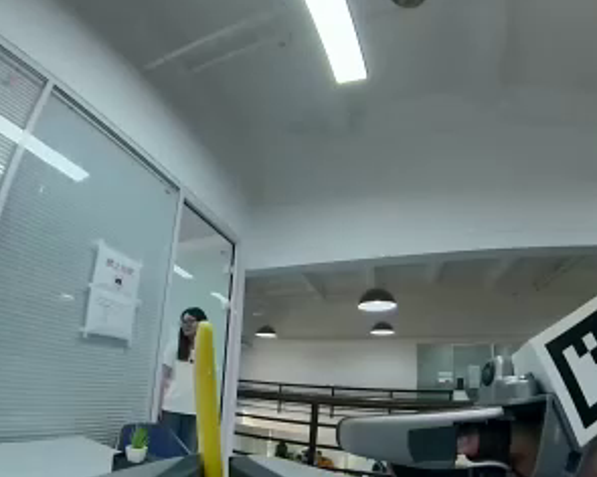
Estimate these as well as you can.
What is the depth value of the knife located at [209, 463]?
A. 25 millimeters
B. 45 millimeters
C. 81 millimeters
C.
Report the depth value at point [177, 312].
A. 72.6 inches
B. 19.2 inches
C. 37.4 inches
A.
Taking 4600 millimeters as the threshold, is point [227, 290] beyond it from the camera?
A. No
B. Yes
A.
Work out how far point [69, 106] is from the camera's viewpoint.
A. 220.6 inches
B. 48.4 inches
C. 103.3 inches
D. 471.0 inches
B.
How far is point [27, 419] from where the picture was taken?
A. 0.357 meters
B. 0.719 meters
B.
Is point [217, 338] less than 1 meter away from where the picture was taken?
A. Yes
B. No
B.
